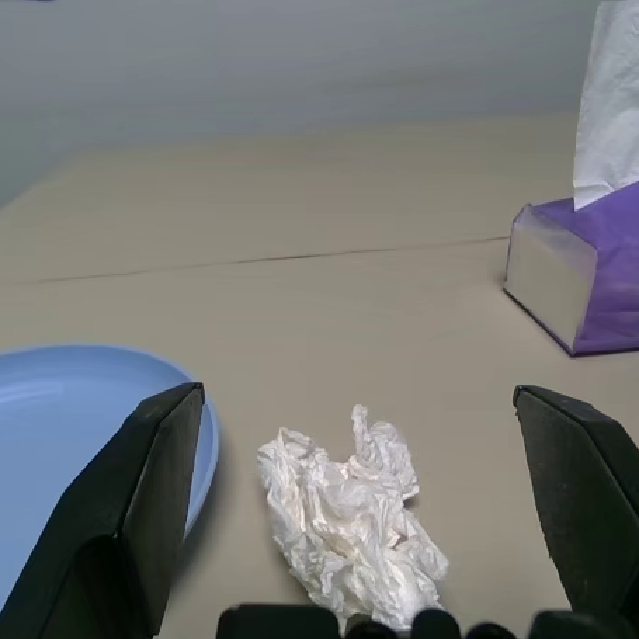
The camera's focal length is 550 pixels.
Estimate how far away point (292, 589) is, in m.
0.184
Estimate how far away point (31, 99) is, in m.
1.218
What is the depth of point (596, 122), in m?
0.291
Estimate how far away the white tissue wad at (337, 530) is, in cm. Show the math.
Real size ≈ 4.2 cm
Edges: (281, 551), (404, 507)
Size in pixels = √((404 - 281)² + (551 - 507)²) = 131 px
Depth = focal length × real size / size in pixels = 550 × 4.2 / 131 = 17.6 cm
